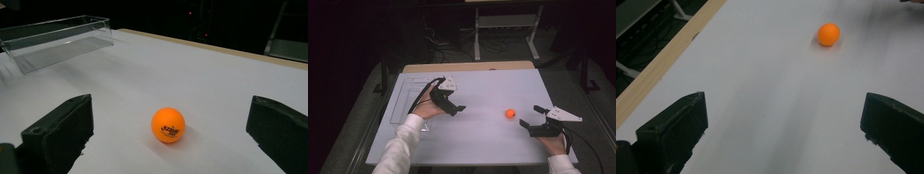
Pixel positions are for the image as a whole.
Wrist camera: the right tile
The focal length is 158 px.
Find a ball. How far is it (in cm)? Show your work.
Position in the image: (828, 34)
Endpoints: (817, 35), (840, 35)
Size in pixels = 840 - 817 = 23 px
True size ≈ 4.1 cm
Depth = focal length * true size / size in pixels = 158 * 4.1 / 23 = 28.2 cm
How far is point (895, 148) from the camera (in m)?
0.068
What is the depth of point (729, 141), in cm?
25.0
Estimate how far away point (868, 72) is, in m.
0.272
